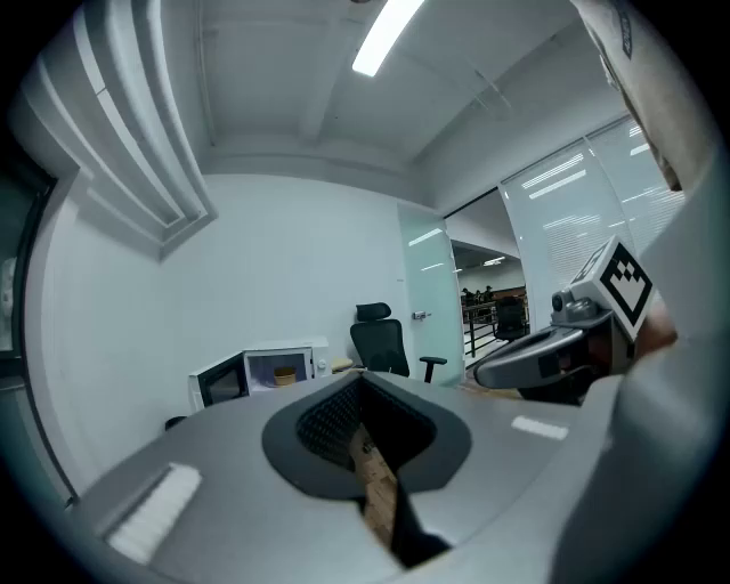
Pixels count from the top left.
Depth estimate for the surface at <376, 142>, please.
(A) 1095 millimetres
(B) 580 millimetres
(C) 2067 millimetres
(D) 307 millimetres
C
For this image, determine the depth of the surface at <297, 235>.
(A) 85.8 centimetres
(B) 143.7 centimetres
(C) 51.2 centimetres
B
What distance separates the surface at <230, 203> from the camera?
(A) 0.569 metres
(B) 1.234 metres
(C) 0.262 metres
B
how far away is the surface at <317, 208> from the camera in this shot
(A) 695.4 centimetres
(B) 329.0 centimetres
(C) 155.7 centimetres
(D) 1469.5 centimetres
C
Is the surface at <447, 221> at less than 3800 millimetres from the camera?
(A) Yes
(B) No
A
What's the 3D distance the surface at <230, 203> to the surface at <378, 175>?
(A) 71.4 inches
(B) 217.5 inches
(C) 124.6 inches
A
